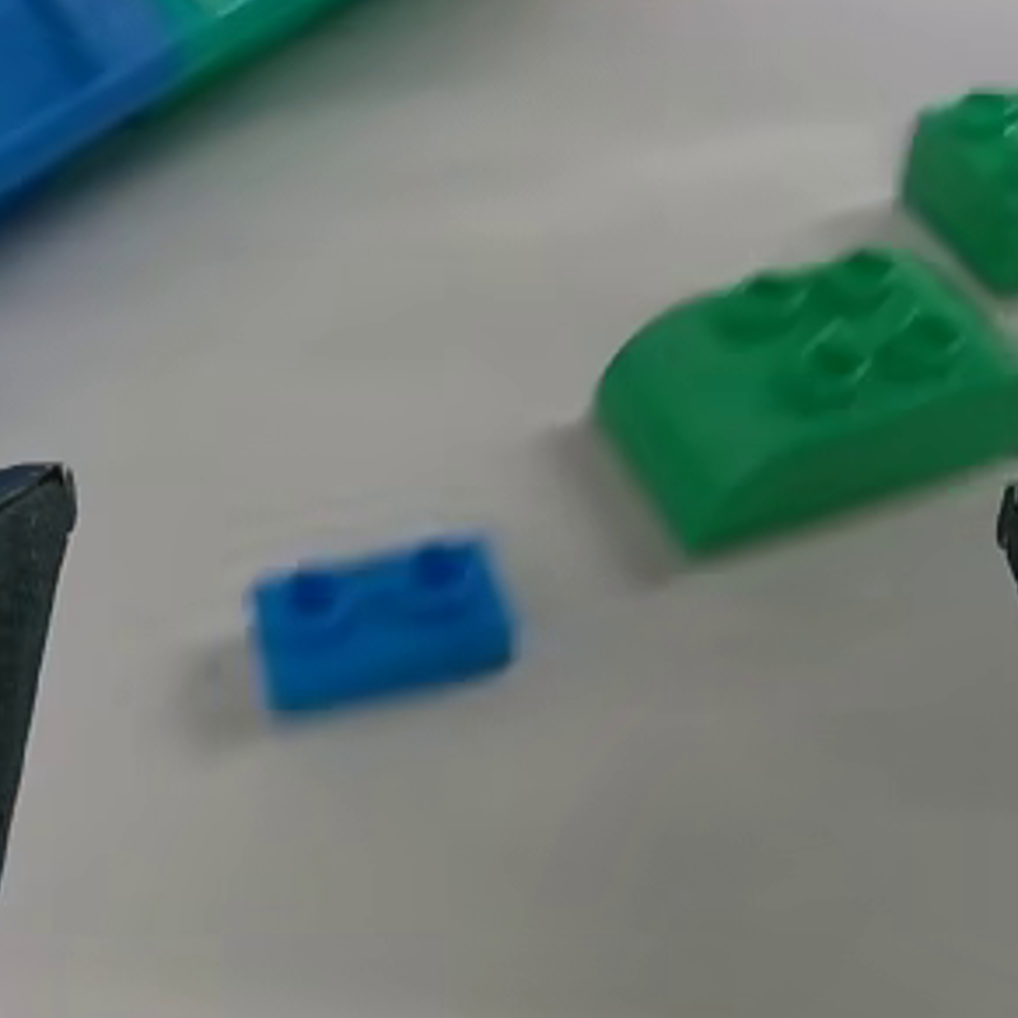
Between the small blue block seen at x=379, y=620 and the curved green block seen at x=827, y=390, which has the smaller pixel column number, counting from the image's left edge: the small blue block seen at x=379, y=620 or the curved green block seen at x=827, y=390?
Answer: The small blue block.
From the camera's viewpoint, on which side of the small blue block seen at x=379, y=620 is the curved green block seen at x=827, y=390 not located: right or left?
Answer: Left.
